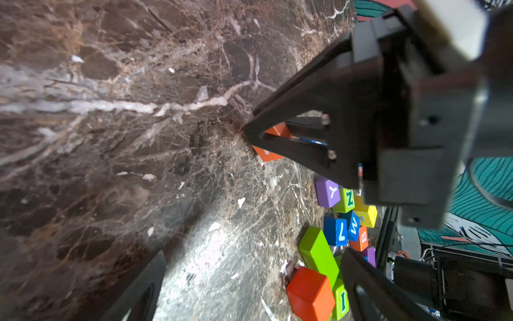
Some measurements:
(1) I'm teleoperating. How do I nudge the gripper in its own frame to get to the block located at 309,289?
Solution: right by 5.0 cm, down by 8.1 cm, forward by 2.9 cm
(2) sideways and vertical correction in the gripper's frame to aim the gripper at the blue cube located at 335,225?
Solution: right by 9.9 cm, down by 7.6 cm
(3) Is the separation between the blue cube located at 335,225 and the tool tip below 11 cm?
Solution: no
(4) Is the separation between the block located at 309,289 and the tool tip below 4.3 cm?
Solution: no
